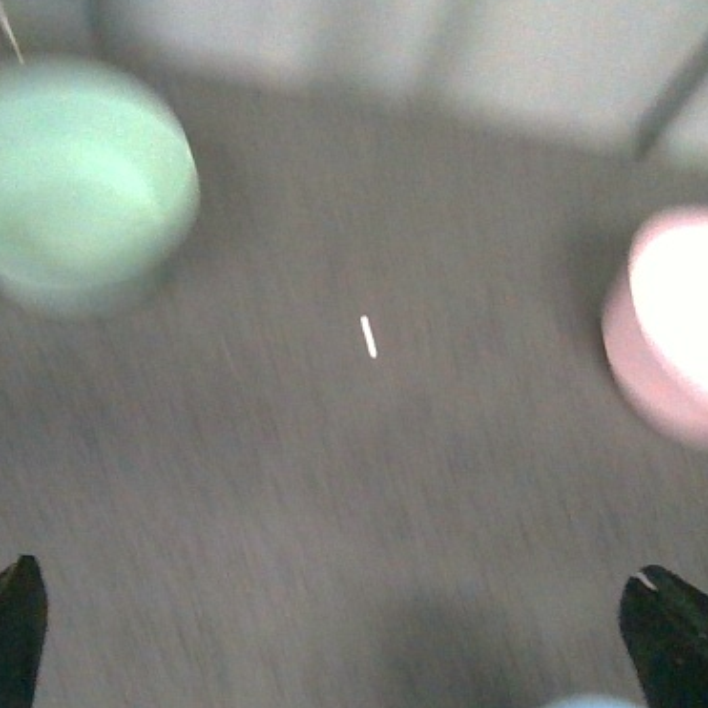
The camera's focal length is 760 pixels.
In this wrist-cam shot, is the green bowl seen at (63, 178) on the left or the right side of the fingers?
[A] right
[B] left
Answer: B
